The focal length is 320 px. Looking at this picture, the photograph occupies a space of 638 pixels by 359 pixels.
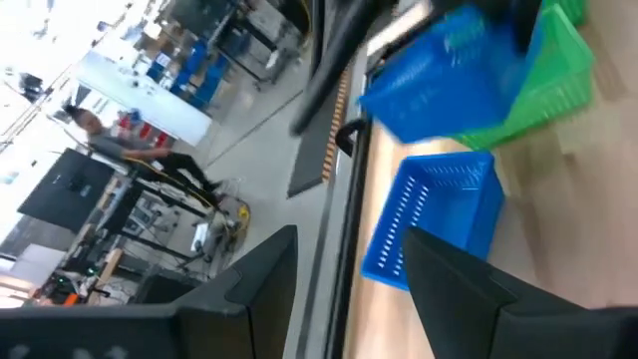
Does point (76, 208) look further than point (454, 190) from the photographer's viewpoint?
Yes

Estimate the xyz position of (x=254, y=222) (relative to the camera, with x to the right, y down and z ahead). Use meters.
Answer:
(-0.583, 0.350, 2.813)

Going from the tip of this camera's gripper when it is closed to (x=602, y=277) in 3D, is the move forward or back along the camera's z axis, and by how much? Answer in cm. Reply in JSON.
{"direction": "forward", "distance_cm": 14.6}

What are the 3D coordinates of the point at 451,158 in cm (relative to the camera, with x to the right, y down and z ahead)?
(14.0, -2.7, 34.8)

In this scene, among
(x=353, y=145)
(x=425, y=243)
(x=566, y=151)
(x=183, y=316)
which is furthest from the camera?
(x=353, y=145)

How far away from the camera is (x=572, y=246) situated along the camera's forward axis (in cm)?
28.0

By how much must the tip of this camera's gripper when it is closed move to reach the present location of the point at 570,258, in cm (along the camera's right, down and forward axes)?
(20.6, 4.7, 16.7)

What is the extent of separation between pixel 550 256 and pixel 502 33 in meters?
0.200

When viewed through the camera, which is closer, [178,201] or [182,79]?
[178,201]

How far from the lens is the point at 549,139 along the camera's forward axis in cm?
34.1

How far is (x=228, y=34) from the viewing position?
4.239m

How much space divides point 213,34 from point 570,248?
4.554 m

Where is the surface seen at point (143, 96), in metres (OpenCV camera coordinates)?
(-2.632, -1.273, 4.720)

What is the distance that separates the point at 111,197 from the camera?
292.9cm

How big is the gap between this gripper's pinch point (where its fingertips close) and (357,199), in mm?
426

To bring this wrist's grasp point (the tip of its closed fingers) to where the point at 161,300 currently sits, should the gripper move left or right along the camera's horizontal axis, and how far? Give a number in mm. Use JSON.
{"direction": "left", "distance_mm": 1156}

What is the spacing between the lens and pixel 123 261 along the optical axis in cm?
274.5

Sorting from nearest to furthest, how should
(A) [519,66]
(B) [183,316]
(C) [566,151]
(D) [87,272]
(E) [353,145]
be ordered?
1. (B) [183,316]
2. (A) [519,66]
3. (C) [566,151]
4. (E) [353,145]
5. (D) [87,272]

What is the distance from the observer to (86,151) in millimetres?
2861

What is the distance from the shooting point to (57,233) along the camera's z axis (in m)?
2.635

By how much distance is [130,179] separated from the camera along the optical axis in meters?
2.977

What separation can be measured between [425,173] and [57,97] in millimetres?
5244

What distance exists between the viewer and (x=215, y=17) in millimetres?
4043

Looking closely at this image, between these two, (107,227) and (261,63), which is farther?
(261,63)

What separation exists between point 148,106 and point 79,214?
2613mm

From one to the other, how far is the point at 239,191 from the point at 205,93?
251.0 cm

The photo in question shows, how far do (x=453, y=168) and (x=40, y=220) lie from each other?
3213 mm
